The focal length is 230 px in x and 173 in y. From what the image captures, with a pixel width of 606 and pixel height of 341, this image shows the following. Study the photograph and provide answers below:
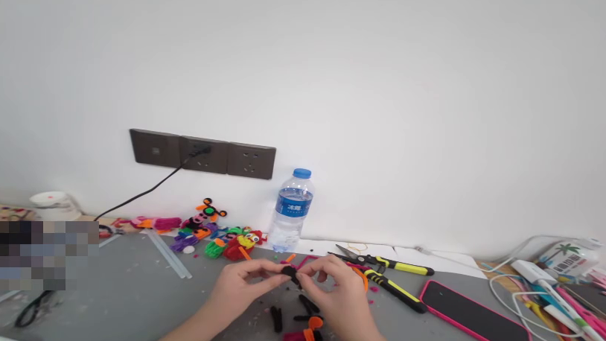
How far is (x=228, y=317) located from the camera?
271mm

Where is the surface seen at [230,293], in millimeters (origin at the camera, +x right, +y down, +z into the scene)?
(-91, 204, 279)

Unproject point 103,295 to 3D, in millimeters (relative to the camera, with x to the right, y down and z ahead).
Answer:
(-291, 243, 323)

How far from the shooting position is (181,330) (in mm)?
255

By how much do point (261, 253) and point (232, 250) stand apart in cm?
7.5

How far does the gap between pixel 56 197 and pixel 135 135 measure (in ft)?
0.904

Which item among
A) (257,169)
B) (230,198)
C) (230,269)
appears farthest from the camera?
(230,198)

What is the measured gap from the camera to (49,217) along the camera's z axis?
449 mm

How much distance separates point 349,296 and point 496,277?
408mm

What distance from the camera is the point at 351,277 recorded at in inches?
11.05

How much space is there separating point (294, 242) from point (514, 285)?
47.5 centimetres

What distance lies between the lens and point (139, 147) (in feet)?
1.353

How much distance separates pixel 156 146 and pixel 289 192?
26.2cm

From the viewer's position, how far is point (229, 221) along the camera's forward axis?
0.508 meters

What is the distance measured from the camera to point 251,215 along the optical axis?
0.497m

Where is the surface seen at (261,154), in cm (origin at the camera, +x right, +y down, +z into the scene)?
(-7.4, -3.6, 41.5)

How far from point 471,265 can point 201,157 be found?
63.6 cm

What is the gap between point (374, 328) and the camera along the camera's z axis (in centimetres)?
25.6

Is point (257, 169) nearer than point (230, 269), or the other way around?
point (230, 269)

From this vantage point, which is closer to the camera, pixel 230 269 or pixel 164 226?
pixel 230 269

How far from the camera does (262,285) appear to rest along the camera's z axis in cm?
29.2

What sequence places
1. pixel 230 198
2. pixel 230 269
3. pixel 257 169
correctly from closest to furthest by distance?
pixel 230 269 → pixel 257 169 → pixel 230 198
